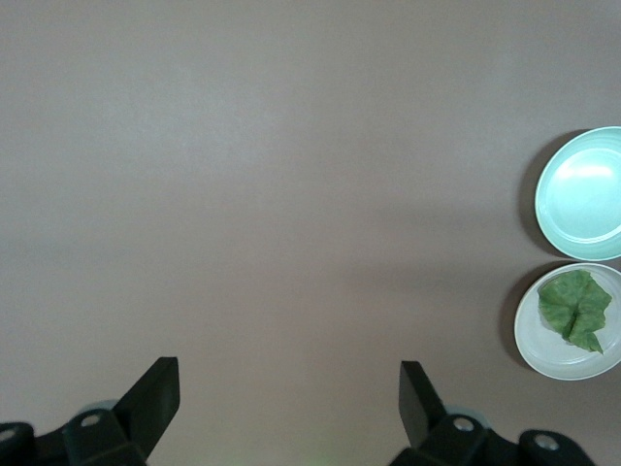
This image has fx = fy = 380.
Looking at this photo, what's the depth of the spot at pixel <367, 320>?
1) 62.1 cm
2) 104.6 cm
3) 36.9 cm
1) 62.1 cm

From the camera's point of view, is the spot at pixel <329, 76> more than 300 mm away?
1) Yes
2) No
1) Yes

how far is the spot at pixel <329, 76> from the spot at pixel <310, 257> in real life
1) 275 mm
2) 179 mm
1) 275 mm

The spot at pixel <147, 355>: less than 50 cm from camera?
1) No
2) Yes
1) No

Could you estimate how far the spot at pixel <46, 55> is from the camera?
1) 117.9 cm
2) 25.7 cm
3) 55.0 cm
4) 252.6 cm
3) 55.0 cm

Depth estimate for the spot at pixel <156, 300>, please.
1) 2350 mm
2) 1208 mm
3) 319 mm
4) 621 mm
4) 621 mm

